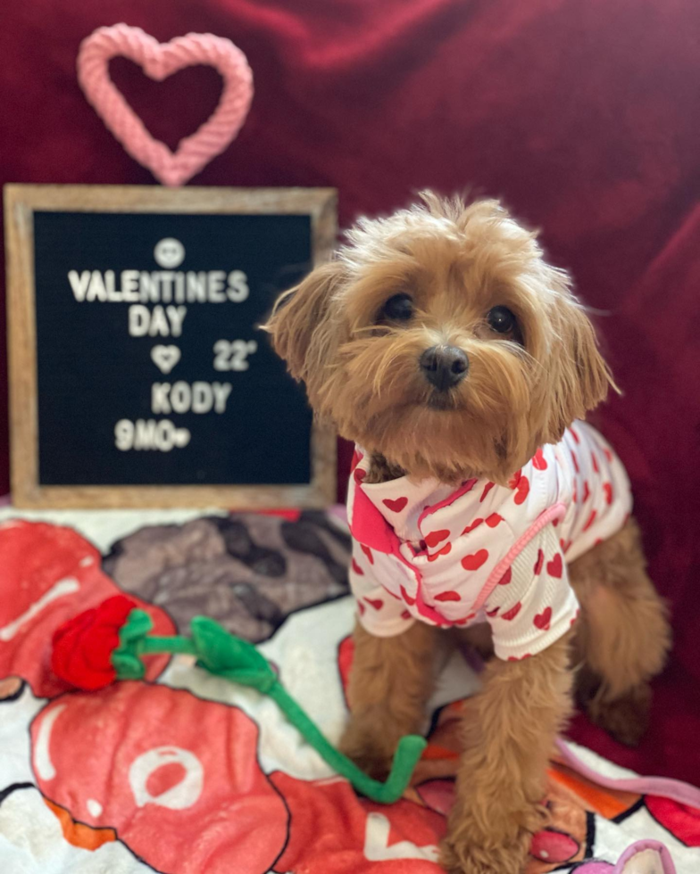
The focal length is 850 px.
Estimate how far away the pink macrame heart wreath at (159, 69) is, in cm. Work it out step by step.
Endpoints: (78, 83), (253, 83)
True size ≈ 12.5 cm
Apparent size = 253 - 78 = 175 px
Distance from the camera = focal length × true size / apparent size = 850 × 12.5 / 175 = 60.7 cm
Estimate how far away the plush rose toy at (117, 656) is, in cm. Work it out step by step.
Endpoints: (62, 625), (418, 759)
True size ≈ 23.9 cm
Apparent size = √((418 - 62)² + (759 - 625)²) = 380 px
Distance from the camera = focal length × true size / apparent size = 850 × 23.9 / 380 = 53.5 cm
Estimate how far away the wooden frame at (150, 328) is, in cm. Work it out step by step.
Endpoints: (10, 438), (336, 438)
True size ≈ 25.9 cm
Apparent size = 336 - 10 = 326 px
Distance from the camera = focal length × true size / apparent size = 850 × 25.9 / 326 = 67.5 cm
